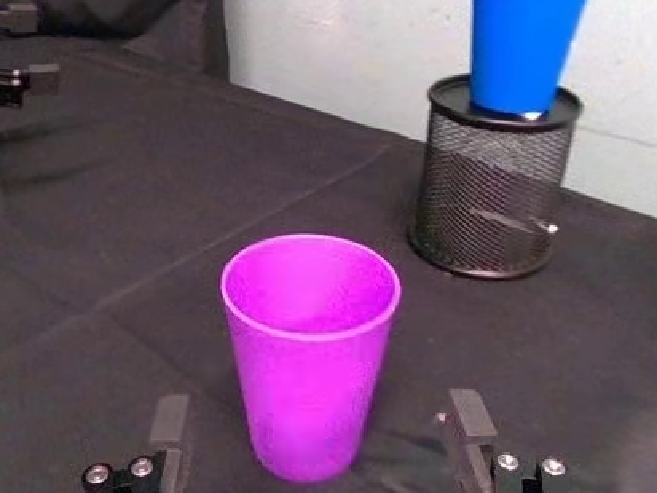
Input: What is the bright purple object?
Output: It is an open, tapered plastic cup.
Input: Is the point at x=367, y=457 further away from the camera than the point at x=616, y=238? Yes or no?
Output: No.
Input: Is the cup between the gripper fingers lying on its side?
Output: No, it's standing upright.
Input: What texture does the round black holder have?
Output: Its sides are a fine see-through mesh.
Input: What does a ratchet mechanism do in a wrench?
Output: It lets the wrench turn a fastener in one direction while swinging back freely in the other.
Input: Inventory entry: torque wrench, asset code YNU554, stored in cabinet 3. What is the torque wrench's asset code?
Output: The torque wrench's asset code is YNU554.
